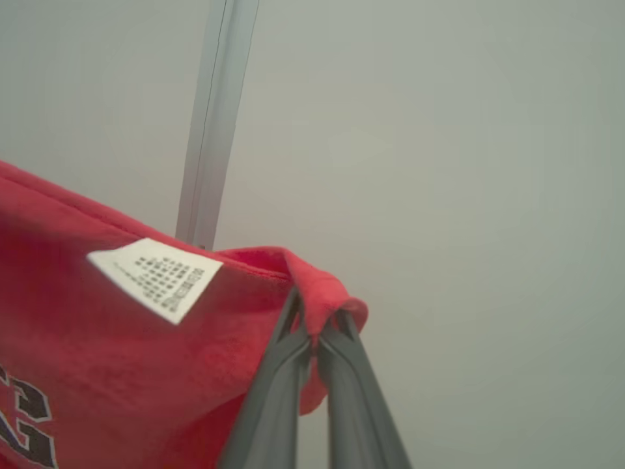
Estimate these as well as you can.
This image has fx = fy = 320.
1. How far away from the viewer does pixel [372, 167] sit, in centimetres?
36.2
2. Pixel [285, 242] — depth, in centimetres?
39.2
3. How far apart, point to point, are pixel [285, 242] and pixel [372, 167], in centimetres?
13.3
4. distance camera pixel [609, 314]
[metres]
0.325
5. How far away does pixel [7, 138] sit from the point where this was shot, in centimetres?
45.9
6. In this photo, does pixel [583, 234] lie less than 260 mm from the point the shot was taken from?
no
